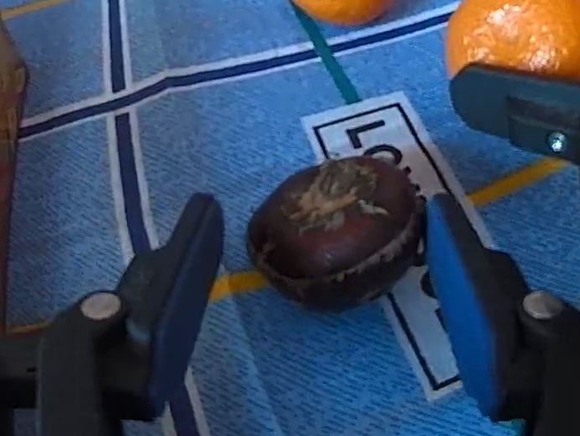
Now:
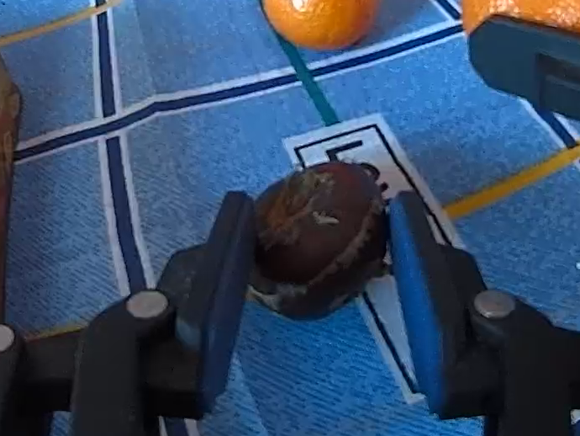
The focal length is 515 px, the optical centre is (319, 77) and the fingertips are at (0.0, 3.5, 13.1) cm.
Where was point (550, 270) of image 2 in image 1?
[576, 262]
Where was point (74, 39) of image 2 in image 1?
[83, 11]
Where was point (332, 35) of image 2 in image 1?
[353, 10]
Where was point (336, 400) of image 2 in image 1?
[354, 396]
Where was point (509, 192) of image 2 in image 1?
[536, 178]
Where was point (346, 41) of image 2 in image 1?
[368, 16]
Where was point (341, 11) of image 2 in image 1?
out of view
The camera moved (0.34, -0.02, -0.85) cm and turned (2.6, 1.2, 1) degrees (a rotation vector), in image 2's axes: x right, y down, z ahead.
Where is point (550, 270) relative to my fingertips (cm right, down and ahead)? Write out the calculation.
In image 1: (576, 262)
Lens distortion: too large to triangulate
Depth ≈ 13.7 cm
Right of the camera ≈ 7.0 cm
Down from the camera ≈ 5.9 cm
Offset = (right, down, depth) - fingertips = (7.0, 5.9, 13.7) - (0.0, 3.5, 13.1) = (7.0, 2.4, 0.6) cm
Between the fingers? no
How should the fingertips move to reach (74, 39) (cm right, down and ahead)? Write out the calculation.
In image 1: (83, 11)
Lens distortion: too large to triangulate
Depth ≈ 21.8 cm
Right of the camera ≈ -11.3 cm
Down from the camera ≈ -1.7 cm
Offset = (right, down, depth) - fingertips = (-11.3, -1.7, 21.8) - (0.0, 3.5, 13.1) = (-11.3, -5.2, 8.7) cm
Between the fingers? no
